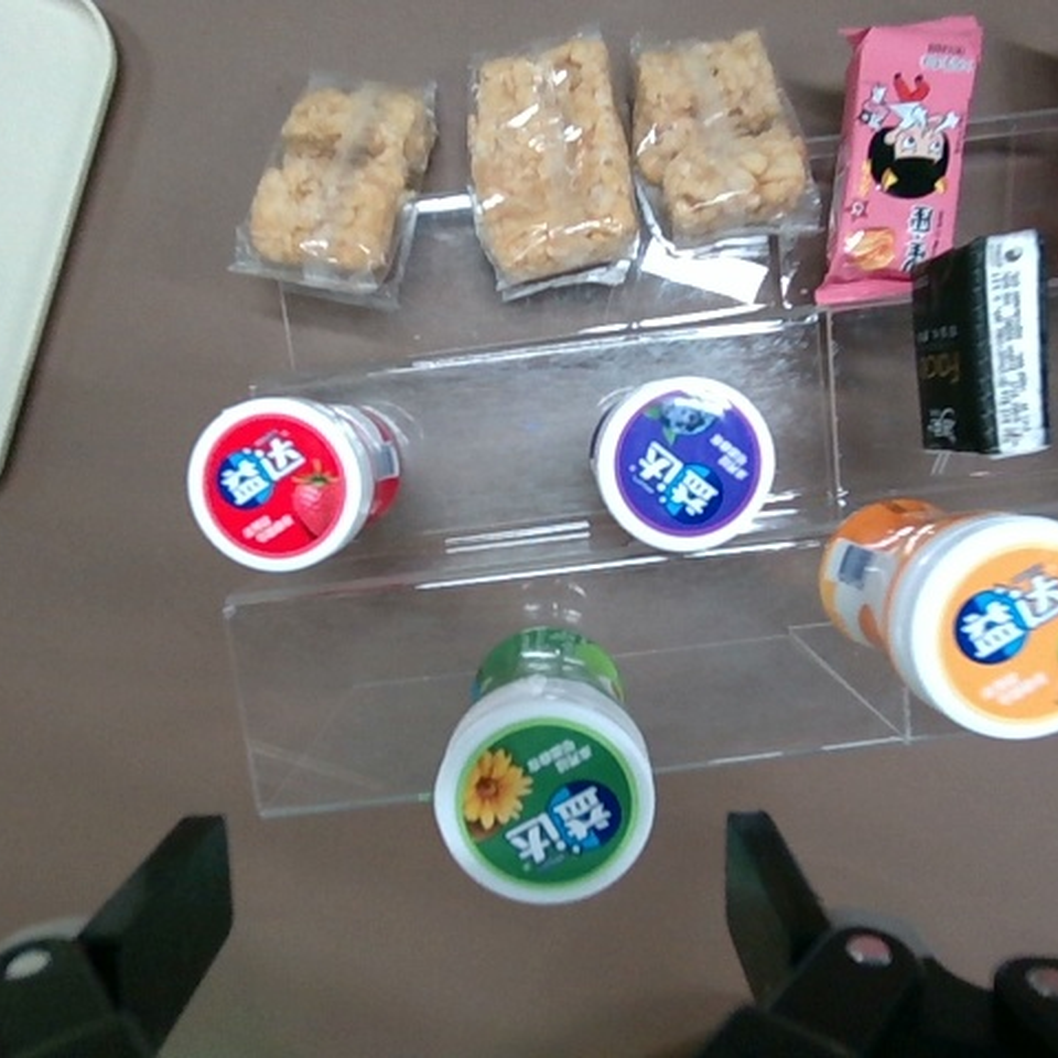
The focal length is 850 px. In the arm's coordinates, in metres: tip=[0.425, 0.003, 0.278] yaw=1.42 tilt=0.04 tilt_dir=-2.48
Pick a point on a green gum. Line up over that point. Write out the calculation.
Green gum: pixel (547, 790)
Where the gripper would land: (505, 727)
Gap right in the picture ≈ 0.010 m
Gap up in the picture ≈ -0.017 m
Picture right, in the arm's axes = (cos(yaw), sin(yaw)) = (cos(1.42), sin(1.42)) = (0.150, 0.989)
Picture up, in the arm's axes = (-sin(yaw), cos(yaw)) = (-0.989, 0.150)
Move = gap right × picture right + gap up × picture up = 0.010 × (0.150, 0.989) + (-0.017) × (-0.989, 0.150) = (0.018, 0.007) m
New position = tip + move = (0.425, 0.003) + (0.018, 0.007) = (0.443, 0.010) m
Distance to move = √(0.018² + 0.007²) = 0.019 m
Already lined up (within 0.02 m)? 0.019 < 0.02, so yes
